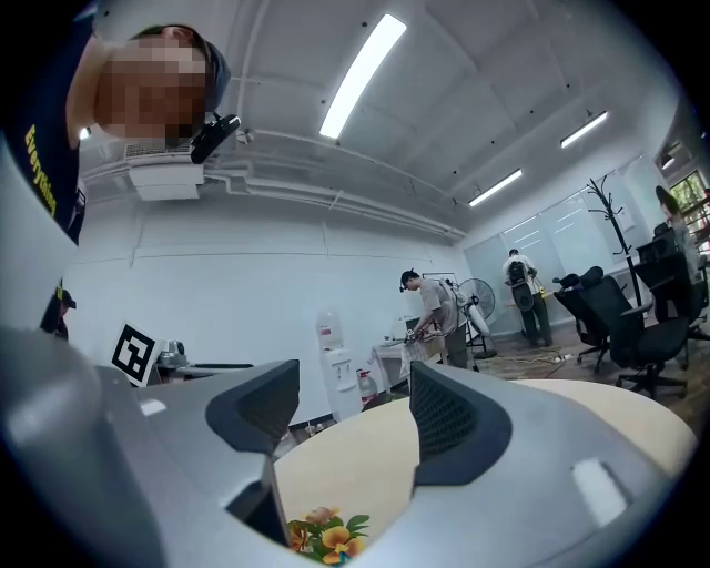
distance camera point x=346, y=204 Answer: approx. 2.29m
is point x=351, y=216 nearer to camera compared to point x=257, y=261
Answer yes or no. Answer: no
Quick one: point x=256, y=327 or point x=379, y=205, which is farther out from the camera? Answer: point x=379, y=205
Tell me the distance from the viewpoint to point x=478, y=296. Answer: approx. 2.68m
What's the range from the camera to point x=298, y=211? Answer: approx. 2.41m
